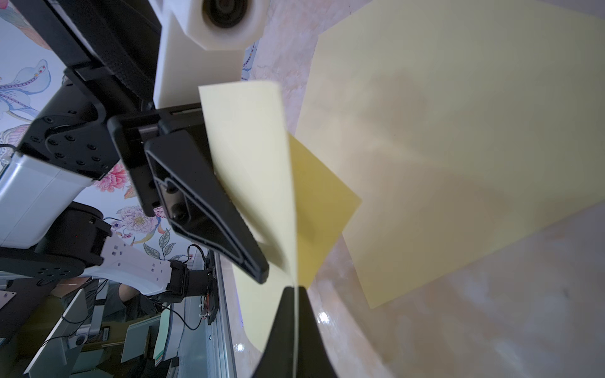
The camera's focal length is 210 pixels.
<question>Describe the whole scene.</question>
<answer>A black and white robot arm reaches in from the left over a pale, glossy marbled surface, with pale yellow sheets and a deeper yellow piece around its gripper. Another sheet lies flat on the surface to the right. A floral-patterned backdrop and some cables are visible on the left.</answer>
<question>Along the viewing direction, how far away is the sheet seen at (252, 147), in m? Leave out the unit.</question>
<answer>0.077</answer>
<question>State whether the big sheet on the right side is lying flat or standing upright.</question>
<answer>Lying flat</answer>
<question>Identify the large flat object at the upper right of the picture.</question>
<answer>It is a pale yellow sheet that looks like paper.</answer>
